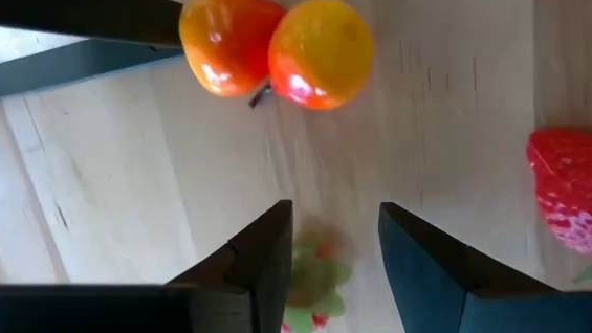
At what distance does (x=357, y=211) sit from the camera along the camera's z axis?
126 mm

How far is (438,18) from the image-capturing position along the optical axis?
100mm

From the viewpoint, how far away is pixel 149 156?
5.86 inches

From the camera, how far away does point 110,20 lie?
86 millimetres

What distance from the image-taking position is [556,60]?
94mm

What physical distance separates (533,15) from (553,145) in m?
0.037

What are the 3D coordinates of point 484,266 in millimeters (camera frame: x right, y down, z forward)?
(37, 19, 65)

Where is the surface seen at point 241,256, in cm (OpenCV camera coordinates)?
(-1.1, 1.8, 7.0)

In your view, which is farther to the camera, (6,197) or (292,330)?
(6,197)

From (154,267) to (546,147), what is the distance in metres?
0.167

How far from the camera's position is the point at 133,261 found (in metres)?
0.170

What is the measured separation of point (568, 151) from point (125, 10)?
4.85 inches

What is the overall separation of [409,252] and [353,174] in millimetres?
45

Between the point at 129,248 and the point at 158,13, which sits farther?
the point at 129,248

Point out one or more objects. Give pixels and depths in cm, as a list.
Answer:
- larger strawberry [585,186]: 8.2 cm

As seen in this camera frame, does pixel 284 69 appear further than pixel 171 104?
No

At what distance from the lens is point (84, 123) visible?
155 mm

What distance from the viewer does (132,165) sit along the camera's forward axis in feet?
0.503
